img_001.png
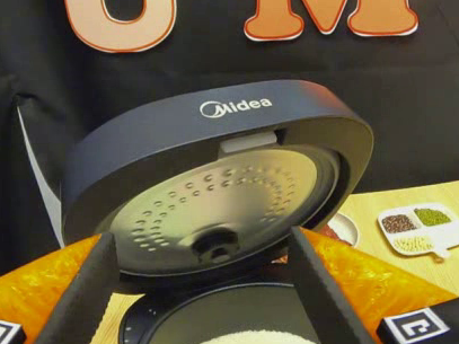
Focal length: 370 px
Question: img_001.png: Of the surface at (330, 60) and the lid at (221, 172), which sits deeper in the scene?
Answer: The surface at (330, 60).

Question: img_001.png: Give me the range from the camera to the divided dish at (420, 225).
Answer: 62.8 cm.

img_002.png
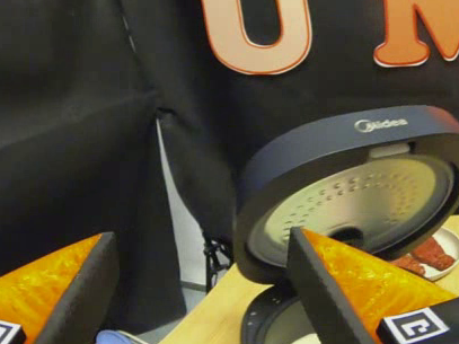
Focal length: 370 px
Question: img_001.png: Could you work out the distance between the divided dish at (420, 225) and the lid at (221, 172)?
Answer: 55.5 cm.

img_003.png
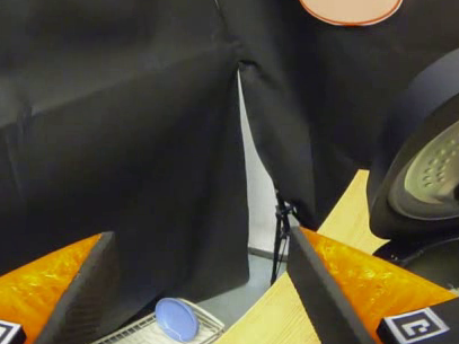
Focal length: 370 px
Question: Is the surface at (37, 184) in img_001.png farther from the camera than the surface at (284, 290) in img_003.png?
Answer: Yes.

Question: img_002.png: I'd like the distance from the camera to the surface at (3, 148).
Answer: 59.7 cm.

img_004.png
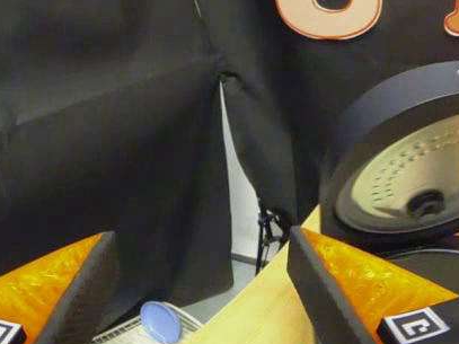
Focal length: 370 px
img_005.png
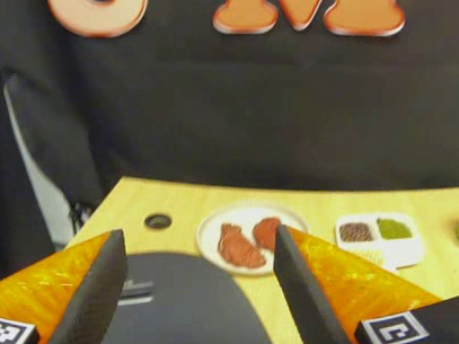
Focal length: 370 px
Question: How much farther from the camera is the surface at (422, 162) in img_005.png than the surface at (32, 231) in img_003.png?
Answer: 12.8 cm.

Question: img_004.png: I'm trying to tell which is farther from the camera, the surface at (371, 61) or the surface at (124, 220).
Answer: The surface at (124, 220).

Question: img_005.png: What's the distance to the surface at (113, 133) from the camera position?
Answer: 89.8 cm.

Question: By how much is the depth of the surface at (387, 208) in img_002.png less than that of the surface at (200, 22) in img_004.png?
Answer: 62.5 cm.

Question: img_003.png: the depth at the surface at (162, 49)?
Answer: 76.6 cm.

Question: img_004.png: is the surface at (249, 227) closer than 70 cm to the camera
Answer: No.

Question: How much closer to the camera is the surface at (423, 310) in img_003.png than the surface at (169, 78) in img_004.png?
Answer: 77.8 cm.

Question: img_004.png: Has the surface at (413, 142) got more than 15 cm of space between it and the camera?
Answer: Yes.

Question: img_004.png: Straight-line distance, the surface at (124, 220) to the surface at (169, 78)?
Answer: 42.6 cm.

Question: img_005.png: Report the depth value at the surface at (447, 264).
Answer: 54.9 cm.

